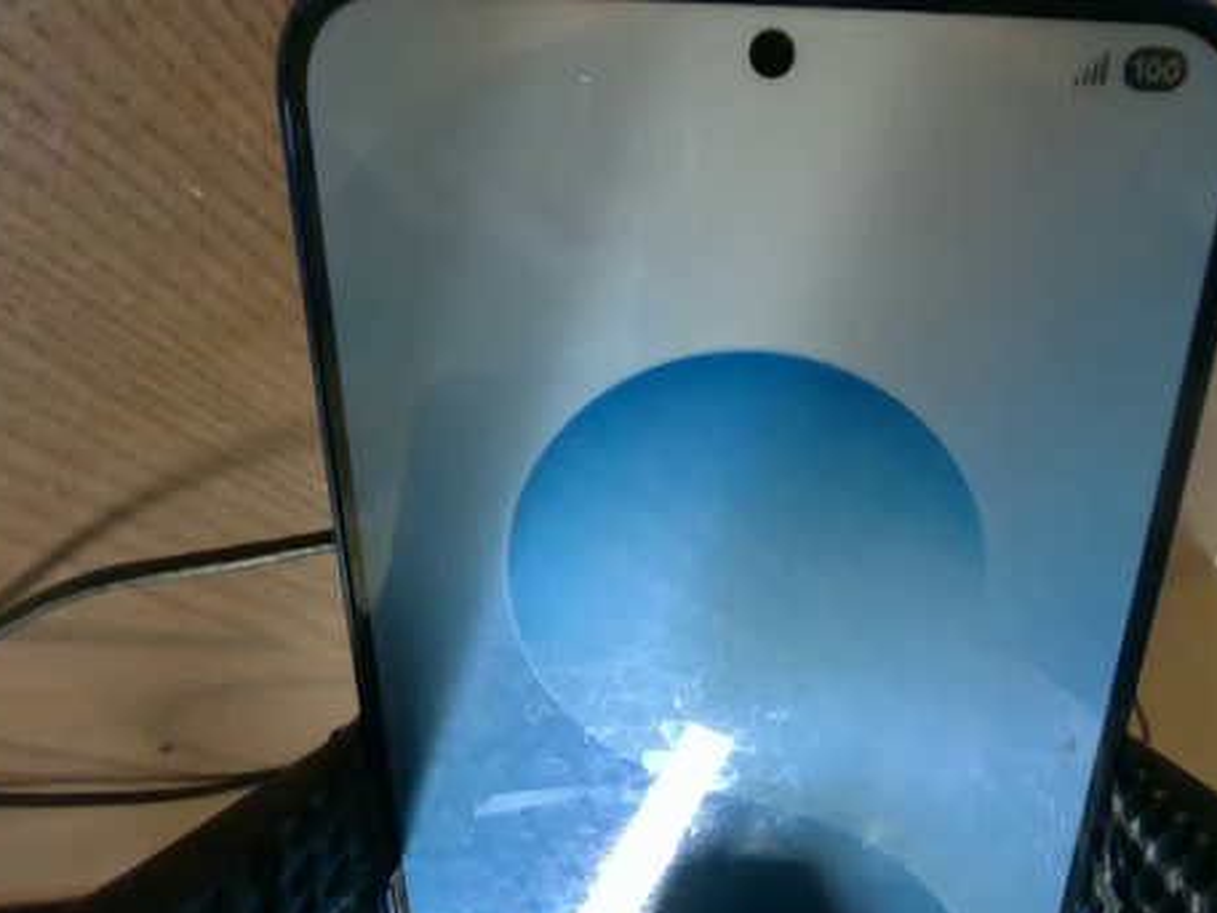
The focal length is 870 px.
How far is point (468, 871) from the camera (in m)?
0.092
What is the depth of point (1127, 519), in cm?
7.6
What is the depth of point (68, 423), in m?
0.155
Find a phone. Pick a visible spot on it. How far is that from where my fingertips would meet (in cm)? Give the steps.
Where the fingertips would meet: at (732, 788), depth ≈ 9.5 cm
Phone: at (767, 268), depth ≈ 7.0 cm
Ahead = object depth − fingertip depth = 7.0 − 9.5 = -2.5 cm
Right of the fingertips ≈ 0.3 cm
Down from the fingertips ≈ -5.1 cm
Straight-line distance = √(ahead² + right² + down²) = √((-2.5)² + 0.3² + (-5.1)²) = 5.7 cm
